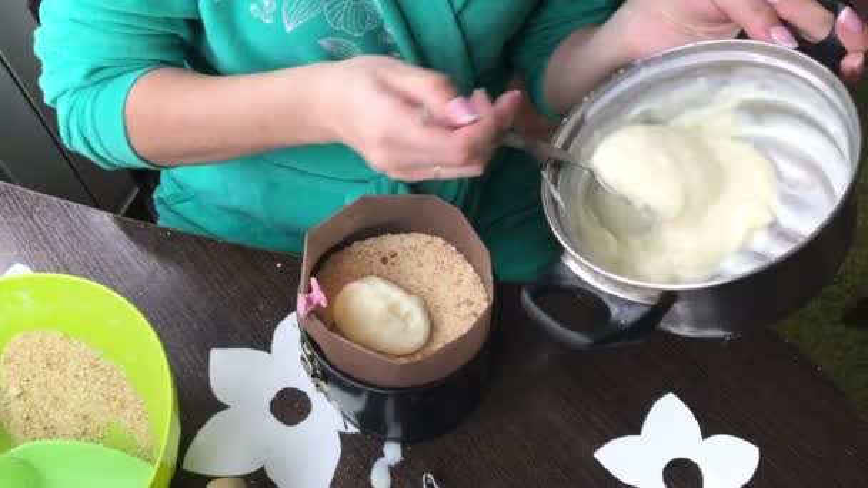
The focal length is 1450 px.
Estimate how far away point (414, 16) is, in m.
1.117
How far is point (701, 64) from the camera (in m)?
1.028
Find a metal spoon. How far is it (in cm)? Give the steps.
Pixel: (567, 157)
Endpoints: (504, 133), (651, 226)
Apparent size = sqrt((651 - 504)**2 + (226 - 133)**2) = 174 px
Actual size ~ 11.9 cm
Depth = focal length * actual size / apparent size = 1450 * 11.9 / 174 = 99.2 cm
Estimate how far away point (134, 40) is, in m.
1.107
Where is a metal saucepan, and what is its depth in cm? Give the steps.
Pixel: (775, 129)
Endpoints: (550, 331), (841, 83)
Apparent size = sqrt((841 - 550)**2 + (331 - 83)**2) = 382 px
Actual size ~ 26.1 cm
Depth = focal length * actual size / apparent size = 1450 * 26.1 / 382 = 99.1 cm
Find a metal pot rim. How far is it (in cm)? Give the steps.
Pixel: (661, 59)
Endpoints: (547, 219), (844, 87)
Apparent size = sqrt((844 - 547)**2 + (219 - 87)**2) = 325 px
Actual size ~ 22.0 cm
Depth = focal length * actual size / apparent size = 1450 * 22.0 / 325 = 98.2 cm
